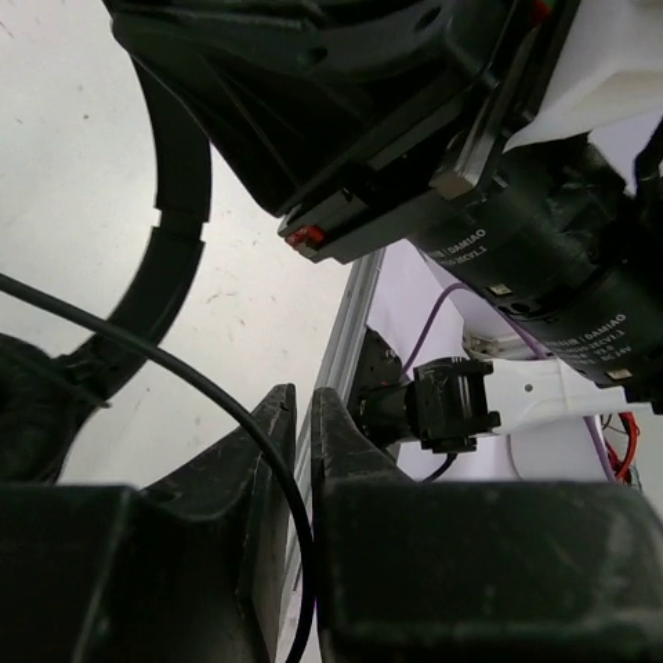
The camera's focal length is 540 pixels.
Prompt: If only the left half of the picture were kept, would the headband at pixel column 176, row 207 be cropped out?
A: yes
B: no
Response: B

Prompt: In which direction, left or right, would the headband at pixel column 176, row 207 travel across the frame if it were taken away from the middle?
A: left
B: right
Response: A

